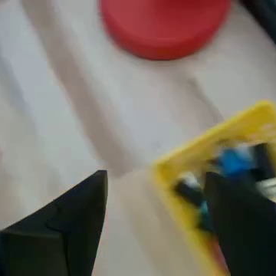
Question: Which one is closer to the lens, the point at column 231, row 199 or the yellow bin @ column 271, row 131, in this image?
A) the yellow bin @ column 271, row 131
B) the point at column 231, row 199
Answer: B) the point at column 231, row 199

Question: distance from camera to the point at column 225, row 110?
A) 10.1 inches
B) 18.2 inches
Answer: A) 10.1 inches

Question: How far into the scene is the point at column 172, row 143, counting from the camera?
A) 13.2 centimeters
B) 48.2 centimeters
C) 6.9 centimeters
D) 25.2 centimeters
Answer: D) 25.2 centimeters

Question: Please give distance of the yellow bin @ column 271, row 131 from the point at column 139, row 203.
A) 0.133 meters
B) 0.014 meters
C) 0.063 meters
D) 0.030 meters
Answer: A) 0.133 meters

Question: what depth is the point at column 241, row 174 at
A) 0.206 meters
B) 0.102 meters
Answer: A) 0.206 meters

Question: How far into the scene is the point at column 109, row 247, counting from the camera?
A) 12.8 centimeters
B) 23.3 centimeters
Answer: B) 23.3 centimeters

